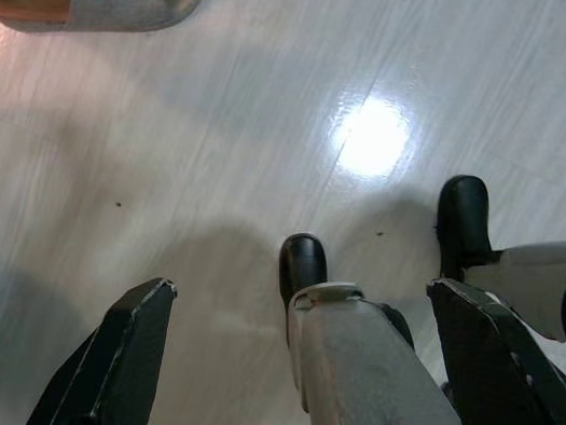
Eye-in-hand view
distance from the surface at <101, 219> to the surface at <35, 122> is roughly 6.5 in
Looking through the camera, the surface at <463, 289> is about 3.9 in away.
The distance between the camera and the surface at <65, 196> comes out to 24.2 in.
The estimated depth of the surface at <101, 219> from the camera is 24.4 in.
